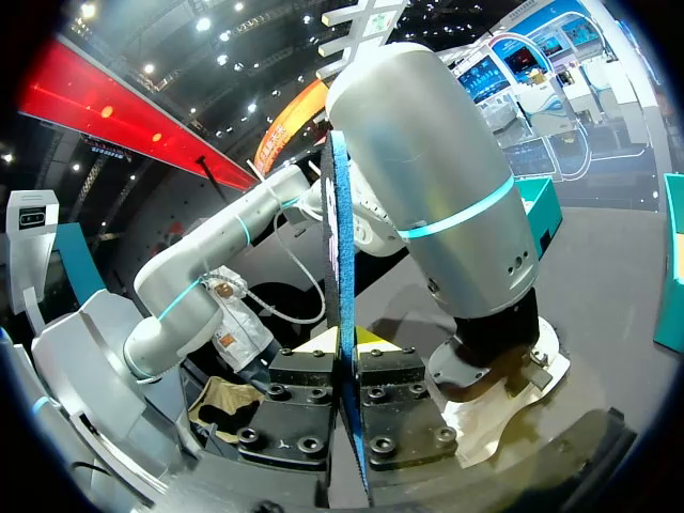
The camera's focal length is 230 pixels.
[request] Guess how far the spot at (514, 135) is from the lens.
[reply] 399.9 cm.
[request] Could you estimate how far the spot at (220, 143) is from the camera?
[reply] 525.8 cm.
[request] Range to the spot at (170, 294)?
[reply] 31.1 cm.
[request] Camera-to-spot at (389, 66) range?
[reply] 9.3 cm.
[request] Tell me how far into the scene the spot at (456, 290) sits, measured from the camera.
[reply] 13.0 cm.
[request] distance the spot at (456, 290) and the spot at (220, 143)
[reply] 695.3 cm.
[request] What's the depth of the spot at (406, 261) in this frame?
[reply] 100.9 cm.
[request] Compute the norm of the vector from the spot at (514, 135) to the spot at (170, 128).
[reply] 840.5 cm.
